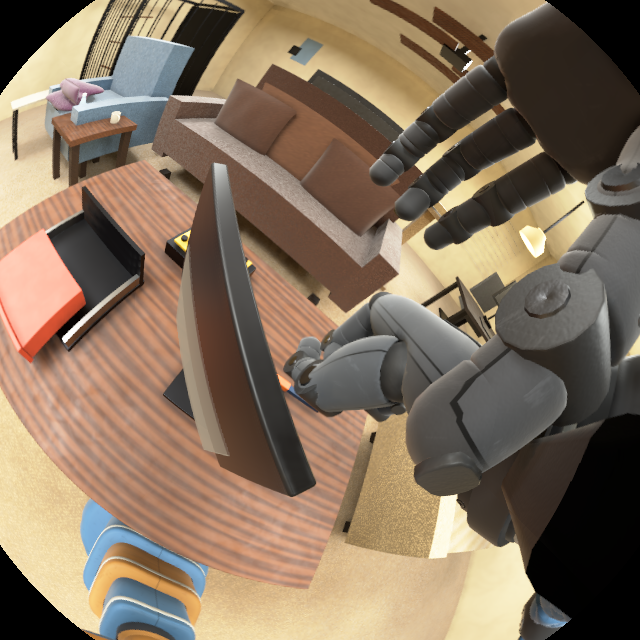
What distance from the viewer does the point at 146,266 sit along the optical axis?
1.372 ft

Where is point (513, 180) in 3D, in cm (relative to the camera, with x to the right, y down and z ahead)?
(8.4, -6.1, 6.5)

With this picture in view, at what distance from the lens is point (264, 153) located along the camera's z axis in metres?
1.434

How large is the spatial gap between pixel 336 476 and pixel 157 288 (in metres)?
0.579

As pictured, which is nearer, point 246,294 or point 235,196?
point 246,294

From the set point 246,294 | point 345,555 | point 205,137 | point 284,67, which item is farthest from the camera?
point 284,67

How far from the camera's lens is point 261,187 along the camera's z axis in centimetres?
126.9

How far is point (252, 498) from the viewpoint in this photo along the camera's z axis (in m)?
0.338

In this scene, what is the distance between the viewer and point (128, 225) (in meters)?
0.418

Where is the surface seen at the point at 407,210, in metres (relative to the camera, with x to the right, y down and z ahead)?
(0.046, -0.058, 0.110)

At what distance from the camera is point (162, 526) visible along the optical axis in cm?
21.5

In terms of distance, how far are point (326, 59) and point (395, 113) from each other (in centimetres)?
189.9

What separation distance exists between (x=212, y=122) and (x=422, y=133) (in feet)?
7.068

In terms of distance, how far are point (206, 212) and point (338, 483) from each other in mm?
567

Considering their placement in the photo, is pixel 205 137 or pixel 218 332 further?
pixel 205 137

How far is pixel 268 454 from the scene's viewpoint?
7.5cm

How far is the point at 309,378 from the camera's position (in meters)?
0.112

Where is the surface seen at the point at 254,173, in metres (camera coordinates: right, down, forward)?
(-0.406, -0.908, 1.229)

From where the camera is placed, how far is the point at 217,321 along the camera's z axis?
4.25 inches

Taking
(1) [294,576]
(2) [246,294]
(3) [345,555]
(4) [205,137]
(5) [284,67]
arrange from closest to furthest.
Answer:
(2) [246,294] → (1) [294,576] → (3) [345,555] → (4) [205,137] → (5) [284,67]

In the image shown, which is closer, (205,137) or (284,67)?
(205,137)

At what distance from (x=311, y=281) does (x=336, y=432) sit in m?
1.631

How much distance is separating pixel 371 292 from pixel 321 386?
1456mm
